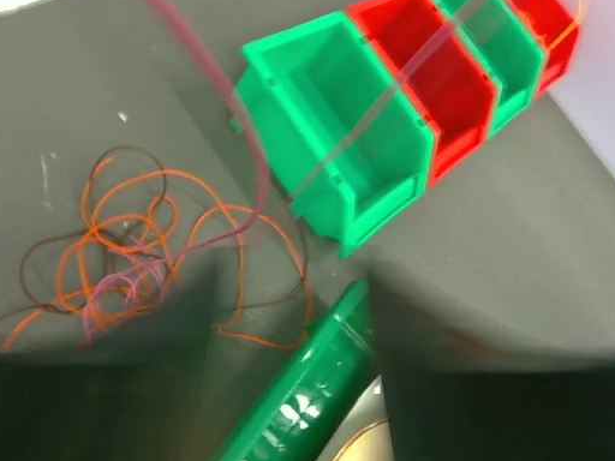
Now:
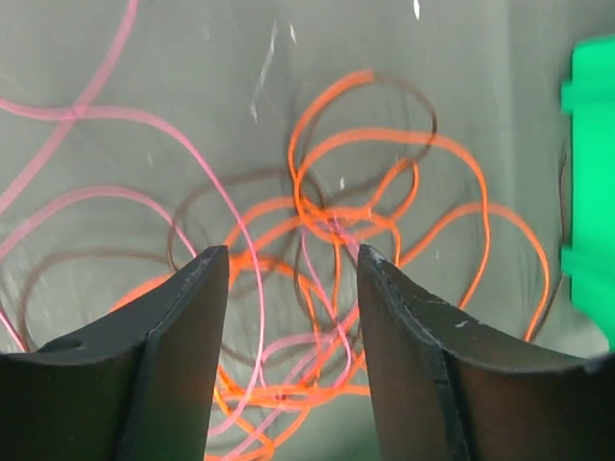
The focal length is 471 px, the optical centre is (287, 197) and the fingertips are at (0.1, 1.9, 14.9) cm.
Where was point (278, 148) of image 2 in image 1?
[74, 218]
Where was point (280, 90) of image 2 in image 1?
[62, 186]
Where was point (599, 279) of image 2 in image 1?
[313, 202]
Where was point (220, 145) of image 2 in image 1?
[33, 227]
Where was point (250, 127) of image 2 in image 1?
[49, 212]
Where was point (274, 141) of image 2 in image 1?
[69, 215]
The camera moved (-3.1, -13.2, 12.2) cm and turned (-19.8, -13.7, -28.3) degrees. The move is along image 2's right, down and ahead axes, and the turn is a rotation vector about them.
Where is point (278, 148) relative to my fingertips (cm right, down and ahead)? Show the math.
Same point in image 1: (74, 218)
Lens distortion: small
Without the rotation = (74, 218) rotated by (19.8, 13.7, 28.3) degrees = (240, -18)
Shift in y = -18 − 148 = -166 px
Pixels from centre = -18 − 197 = -215 px
Depth = (focal length × move down − pixels from centre × move ahead) ÷ shift = (471 × (-13.2) − (-215) × 12.2) ÷ (-166) = (-6217.2 − (-2623)) ÷ (-166) = -3594.2 ÷ (-166) = 21.7 cm
Right of the camera = (x − centre x) × depth ÷ focal length = (278 − 287) × 21.7 ÷ 471 = -0.4 cm
Down from the camera = (y − centre y) × depth ÷ focal length = (148 − 197) × 21.7 ÷ 471 = -2.3 cm
Offset = (right, down, depth) − fingertips = (-0.4, -2.3, 21.7) − (0.1, 1.9, 14.9) = (-0.5, -4.2, 6.8) cm
Between the fingers? no
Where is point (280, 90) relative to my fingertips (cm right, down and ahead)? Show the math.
Same point in image 1: (62, 186)
Lens distortion: small
Without the rotation = (62, 186) rotated by (19.8, 13.7, 28.3) degrees = (242, -56)
Shift in y = -56 − 90 = -146 px
Pixels from centre = -56 − 197 = -253 px
Depth = (focal length × move down − pixels from centre × move ahead) ÷ shift = (471 × (-13.2) − (-253) × 12.2) ÷ (-146) = (-6217.2 − (-3086.6)) ÷ (-146) = -3130.6 ÷ (-146) = 21.4 cm
Right of the camera = (x − centre x) × depth ÷ focal length = (280 − 287) × 21.4 ÷ 471 = -0.3 cm
Down from the camera = (y − centre y) × depth ÷ focal length = (90 − 197) × 21.4 ÷ 471 = -4.9 cm
Offset = (right, down, depth) − fingertips = (-0.3, -4.9, 21.4) − (0.1, 1.9, 14.9) = (-0.4, -6.8, 6.5) cm
Between the fingers? no
